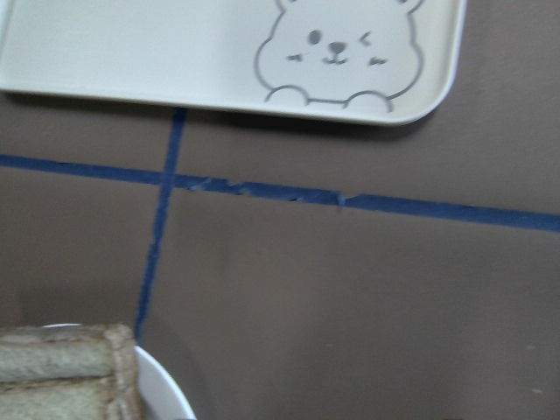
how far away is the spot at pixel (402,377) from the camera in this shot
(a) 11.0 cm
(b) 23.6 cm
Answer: (b) 23.6 cm
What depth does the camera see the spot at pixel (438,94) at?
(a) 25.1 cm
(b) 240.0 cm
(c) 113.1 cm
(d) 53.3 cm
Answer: (a) 25.1 cm
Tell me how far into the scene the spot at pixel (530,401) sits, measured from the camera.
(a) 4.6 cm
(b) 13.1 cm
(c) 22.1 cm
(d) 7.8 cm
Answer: (c) 22.1 cm
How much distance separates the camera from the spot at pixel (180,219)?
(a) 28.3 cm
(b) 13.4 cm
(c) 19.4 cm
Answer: (a) 28.3 cm
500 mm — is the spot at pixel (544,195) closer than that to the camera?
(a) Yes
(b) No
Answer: (a) Yes
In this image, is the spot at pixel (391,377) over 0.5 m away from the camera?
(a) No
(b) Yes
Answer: (a) No
